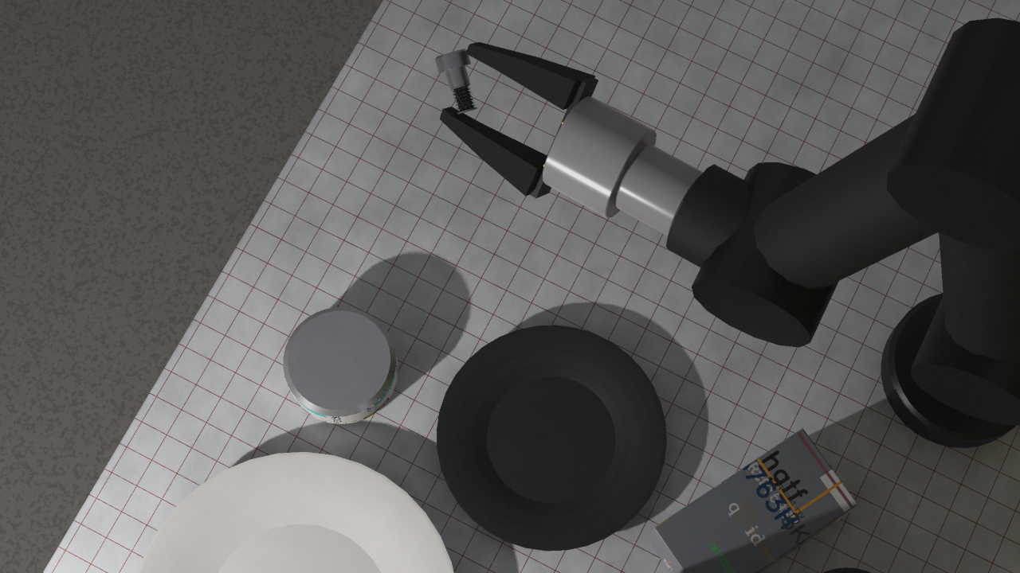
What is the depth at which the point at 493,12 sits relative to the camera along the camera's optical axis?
1.411 meters

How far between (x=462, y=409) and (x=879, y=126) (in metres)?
0.407

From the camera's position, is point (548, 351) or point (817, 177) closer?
point (817, 177)

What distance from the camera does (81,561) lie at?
1.280 m

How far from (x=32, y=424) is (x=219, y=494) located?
2.704 ft

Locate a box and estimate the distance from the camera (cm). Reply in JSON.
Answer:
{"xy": [755, 513], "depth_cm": 123.4}

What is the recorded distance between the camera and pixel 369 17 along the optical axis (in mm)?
2177

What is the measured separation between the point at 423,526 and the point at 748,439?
25.6 centimetres

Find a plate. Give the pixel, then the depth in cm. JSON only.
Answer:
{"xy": [551, 438], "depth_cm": 130.4}

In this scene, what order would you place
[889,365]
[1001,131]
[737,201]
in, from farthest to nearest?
[889,365] → [737,201] → [1001,131]

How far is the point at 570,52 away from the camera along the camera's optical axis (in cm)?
140.1

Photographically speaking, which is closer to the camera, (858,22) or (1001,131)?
(1001,131)

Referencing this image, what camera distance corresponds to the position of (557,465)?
1.297m

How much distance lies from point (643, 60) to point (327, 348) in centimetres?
35.4

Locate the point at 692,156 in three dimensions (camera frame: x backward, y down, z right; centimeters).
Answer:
(-137.5, -10.4, 14.6)

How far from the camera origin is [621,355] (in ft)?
4.303

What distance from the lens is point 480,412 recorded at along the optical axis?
4.282ft

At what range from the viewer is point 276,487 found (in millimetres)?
1281

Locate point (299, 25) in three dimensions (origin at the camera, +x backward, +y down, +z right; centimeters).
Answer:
(-217.3, -33.0, -26.6)
